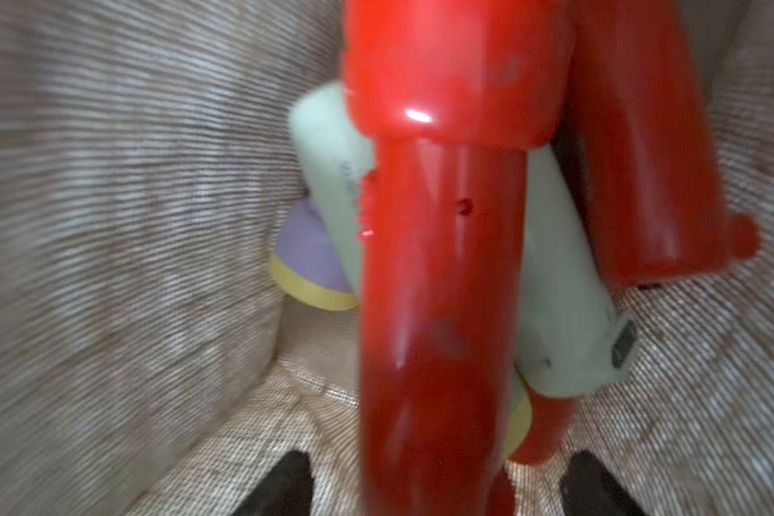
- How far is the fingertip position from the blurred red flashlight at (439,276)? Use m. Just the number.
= 0.046
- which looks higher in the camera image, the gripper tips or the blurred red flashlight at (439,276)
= the blurred red flashlight at (439,276)
